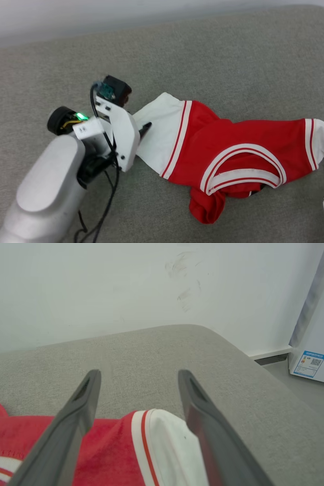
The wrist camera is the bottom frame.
1. For a two-finger grasp, how wide is the small blue-and-white sticker located at (309, 363)? Answer in inches. Answer in a sentence.
To fit around the small blue-and-white sticker located at (309, 363), the fingers should spread 3.2 inches.
2. Estimate how far from the lens the small blue-and-white sticker located at (309, 363) is. Answer in inches. Answer in a sentence.
In this image, the depth of the small blue-and-white sticker located at (309, 363) is roughly 29.6 inches.
